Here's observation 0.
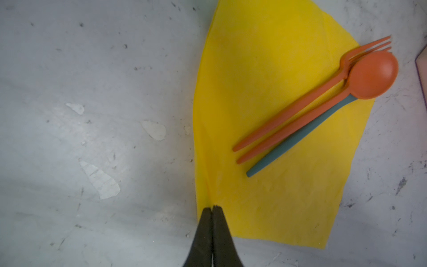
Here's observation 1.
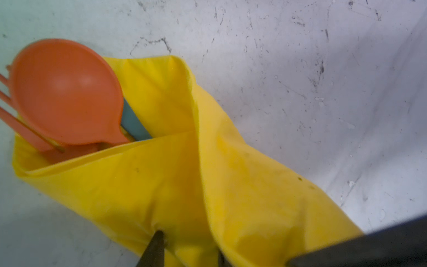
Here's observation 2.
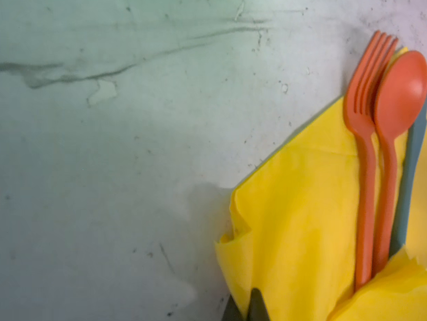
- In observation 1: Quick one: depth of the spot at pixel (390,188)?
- 18.3 cm.
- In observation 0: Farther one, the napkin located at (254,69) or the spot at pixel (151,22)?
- The napkin located at (254,69).
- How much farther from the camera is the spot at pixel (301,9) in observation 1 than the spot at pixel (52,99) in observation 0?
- 9.5 cm.
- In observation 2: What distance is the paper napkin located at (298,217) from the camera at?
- 10.4 cm.
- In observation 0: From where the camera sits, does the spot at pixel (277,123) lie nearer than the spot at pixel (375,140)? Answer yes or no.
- Yes.
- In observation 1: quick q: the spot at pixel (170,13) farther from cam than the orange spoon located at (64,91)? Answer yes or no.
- Yes.
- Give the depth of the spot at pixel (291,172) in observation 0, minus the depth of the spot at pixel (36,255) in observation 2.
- 6.4 cm.
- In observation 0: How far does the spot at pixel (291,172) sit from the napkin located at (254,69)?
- 9.7 cm.
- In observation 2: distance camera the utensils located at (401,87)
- 11.8 cm.
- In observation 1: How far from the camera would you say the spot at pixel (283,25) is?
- 16.7 cm.
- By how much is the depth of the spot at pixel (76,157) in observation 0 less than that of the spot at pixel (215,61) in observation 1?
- 3.8 cm.
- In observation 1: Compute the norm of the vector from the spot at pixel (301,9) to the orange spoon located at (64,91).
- 19.9 cm.
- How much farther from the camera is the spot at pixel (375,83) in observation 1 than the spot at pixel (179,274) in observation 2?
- 11.3 cm.
